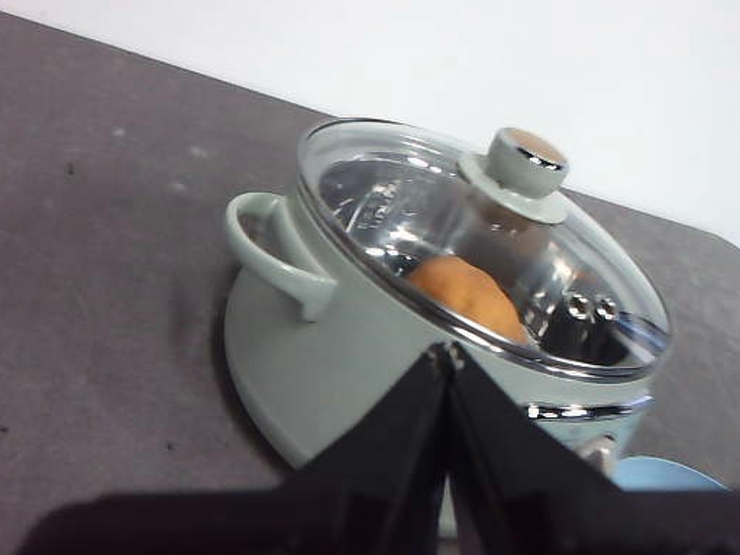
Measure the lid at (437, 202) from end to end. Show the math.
Actual span: about 23.5 cm
Opposite edges: (310, 132), (668, 331)
Span in pixels = sqrt((668 - 310)^2 + (331 - 132)^2) = 410 px
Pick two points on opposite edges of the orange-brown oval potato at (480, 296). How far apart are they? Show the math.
Actual span: about 6.7 cm
Opposite edges: (421, 265), (518, 317)
Span in pixels = sqrt((518 - 421)^2 + (317 - 265)^2) = 110 px
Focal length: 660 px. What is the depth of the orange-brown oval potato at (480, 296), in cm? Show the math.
Distance from the camera = focal length * actual span / span in pixels = 660 * 6.7 / 110 = 40.2 cm
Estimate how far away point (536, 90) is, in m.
0.93
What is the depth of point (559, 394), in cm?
29.8
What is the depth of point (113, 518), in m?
0.06
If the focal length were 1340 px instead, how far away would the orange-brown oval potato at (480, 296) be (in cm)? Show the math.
Distance from the camera = focal length * actual span / span in pixels = 1340 * 6.7 / 110 = 81.6 cm
